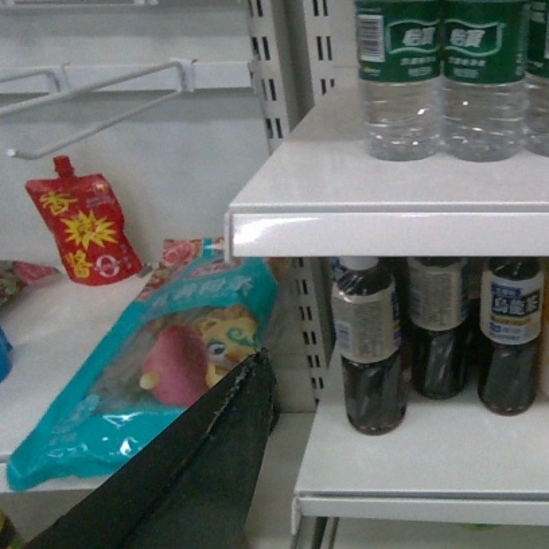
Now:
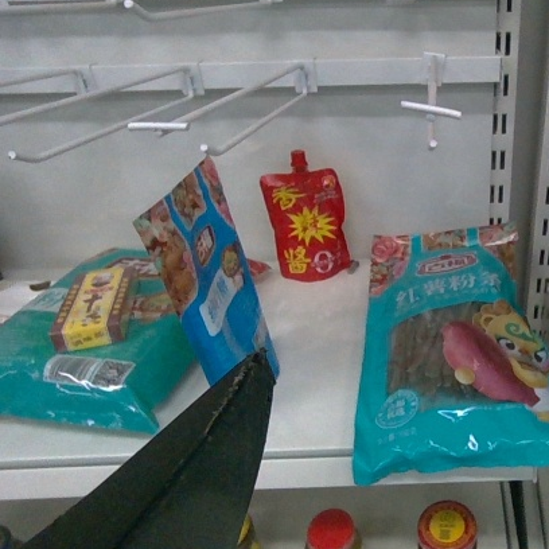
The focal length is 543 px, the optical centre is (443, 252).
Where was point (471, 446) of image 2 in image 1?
[123, 451]
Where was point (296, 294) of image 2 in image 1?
[75, 298]
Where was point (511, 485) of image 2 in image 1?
hidden
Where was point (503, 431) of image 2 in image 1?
hidden
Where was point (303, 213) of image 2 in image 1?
[79, 218]
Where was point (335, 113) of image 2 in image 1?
[103, 119]
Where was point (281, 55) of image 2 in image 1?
[32, 62]
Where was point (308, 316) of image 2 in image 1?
[74, 320]
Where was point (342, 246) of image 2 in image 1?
[128, 251]
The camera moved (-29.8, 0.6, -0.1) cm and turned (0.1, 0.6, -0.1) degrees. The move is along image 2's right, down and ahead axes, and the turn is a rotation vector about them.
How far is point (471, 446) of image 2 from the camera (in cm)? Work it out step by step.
In image 1: (123, 451)
Lens distortion: small
With the camera's turn undone = (123, 451) rotated by (-0.1, -0.6, 0.1) degrees = (115, 453)
Disparity in x = 115 - 471 = -356 px
Pixels from centre = 115 - 443 = -328 px
Depth = (focal length * move right - pixels from centre * move ahead) / disparity = (543 * (-29.8) - (-328) * (-0.1)) / (-356) = (-16181.4 - 32.8) / (-356) = -16214.2 / (-356) = 45.5 cm
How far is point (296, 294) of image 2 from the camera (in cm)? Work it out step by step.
In image 1: (75, 298)
Lens distortion: small
With the camera's turn undone = (75, 298) rotated by (-0.1, -0.6, 0.1) degrees = (67, 299)
Disparity in x = 67 - 296 = -229 px
Pixels from centre = 67 - 443 = -376 px
Depth = (focal length * move right - pixels from centre * move ahead) / disparity = (543 * (-29.8) - (-376) * (-0.1)) / (-229) = (-16181.4 - 37.6) / (-229) = -16219 / (-229) = 70.8 cm
